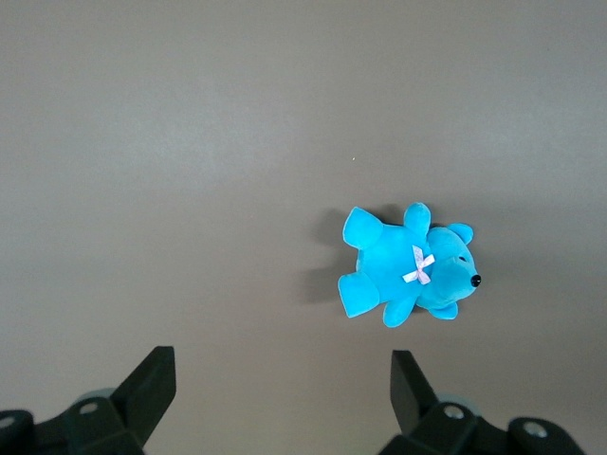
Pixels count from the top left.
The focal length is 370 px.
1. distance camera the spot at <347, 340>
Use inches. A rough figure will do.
Approximately 23 in
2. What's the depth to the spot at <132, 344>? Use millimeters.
Approximately 598 mm
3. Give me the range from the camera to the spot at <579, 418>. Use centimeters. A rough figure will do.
Approximately 58 cm
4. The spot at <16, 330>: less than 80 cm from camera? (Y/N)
Y
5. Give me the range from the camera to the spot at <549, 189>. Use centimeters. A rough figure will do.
Approximately 53 cm
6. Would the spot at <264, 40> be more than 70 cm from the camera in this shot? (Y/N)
N
